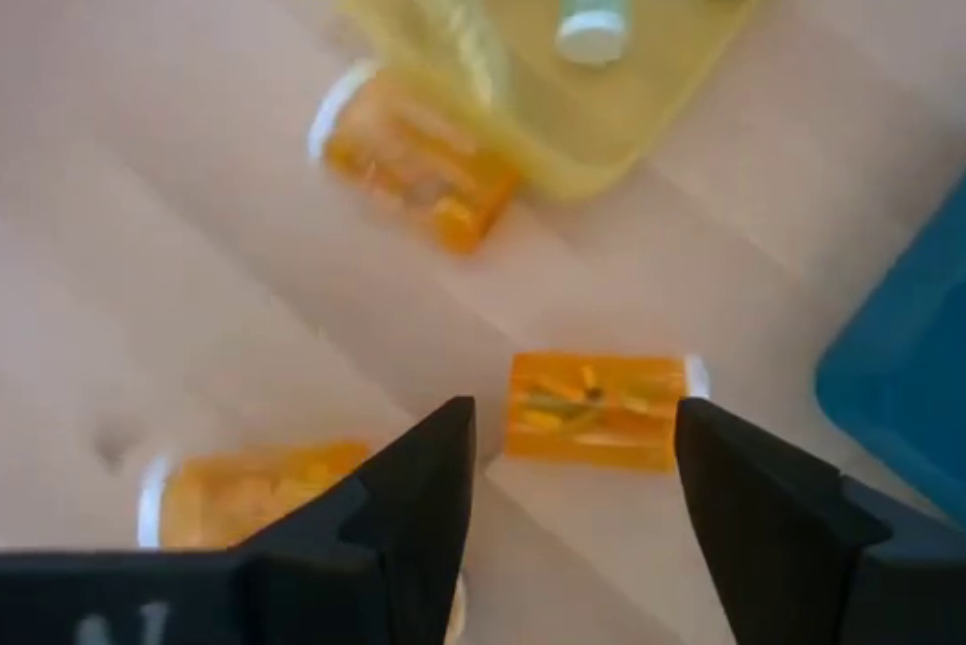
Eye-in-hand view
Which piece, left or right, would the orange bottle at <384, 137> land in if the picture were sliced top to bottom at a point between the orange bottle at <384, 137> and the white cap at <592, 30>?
left
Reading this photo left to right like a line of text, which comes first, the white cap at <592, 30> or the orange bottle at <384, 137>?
the orange bottle
